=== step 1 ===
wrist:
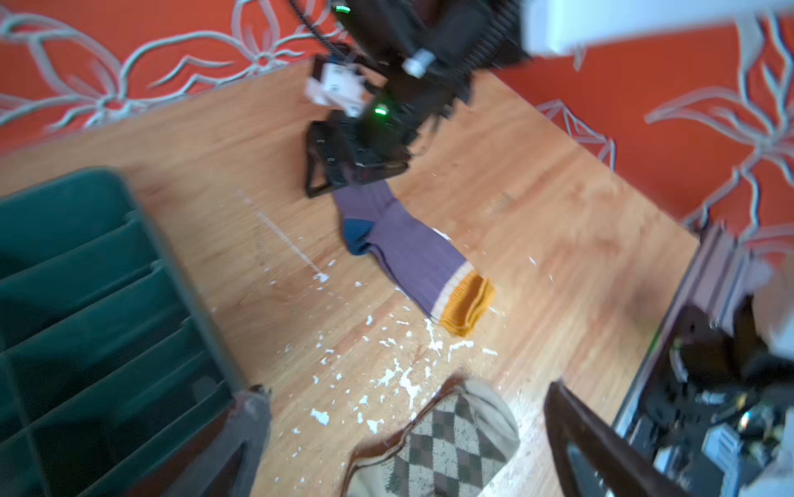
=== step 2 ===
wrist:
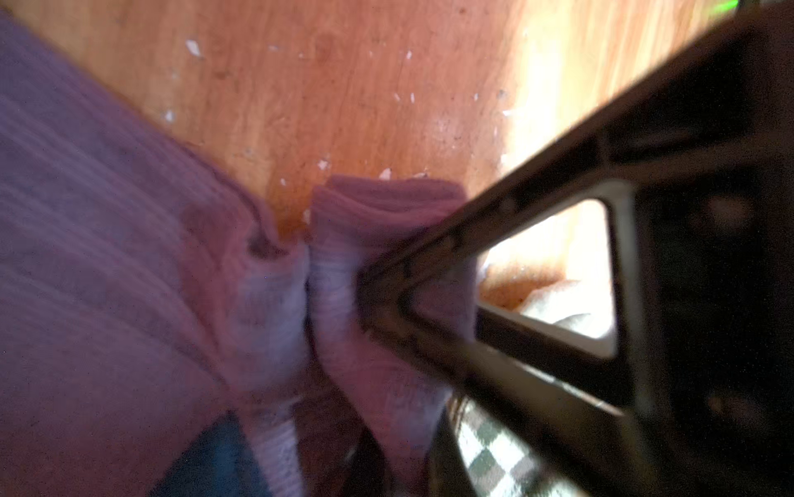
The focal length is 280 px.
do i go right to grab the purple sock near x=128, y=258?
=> No
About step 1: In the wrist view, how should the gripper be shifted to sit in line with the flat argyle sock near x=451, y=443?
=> 5.1 centimeters right / 21.2 centimeters down
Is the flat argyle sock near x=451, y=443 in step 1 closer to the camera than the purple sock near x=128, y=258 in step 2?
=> No
